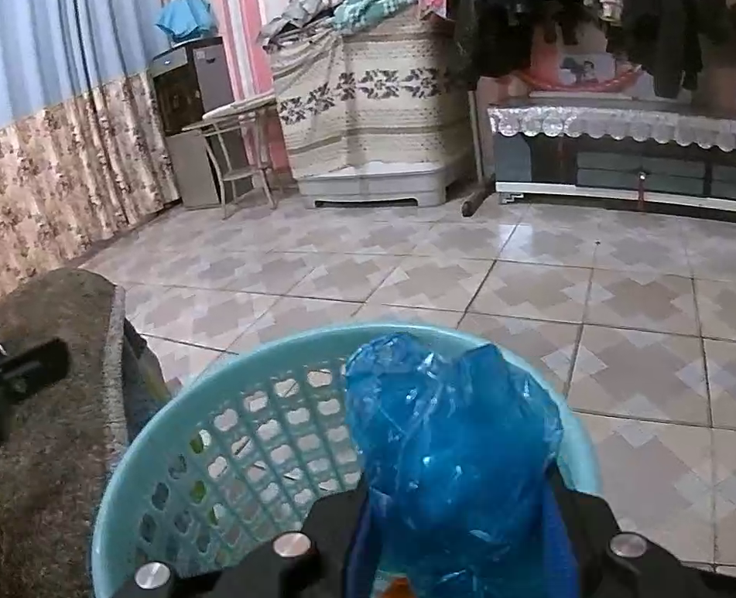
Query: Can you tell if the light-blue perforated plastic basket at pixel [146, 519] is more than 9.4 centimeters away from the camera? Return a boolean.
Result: True
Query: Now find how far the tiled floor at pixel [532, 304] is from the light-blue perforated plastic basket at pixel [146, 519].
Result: 112 centimeters
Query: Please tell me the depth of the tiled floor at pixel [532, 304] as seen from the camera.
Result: 120 centimeters
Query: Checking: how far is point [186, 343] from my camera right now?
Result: 141 centimeters
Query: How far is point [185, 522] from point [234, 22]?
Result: 292 centimeters
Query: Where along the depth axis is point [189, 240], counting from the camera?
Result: 232 centimeters
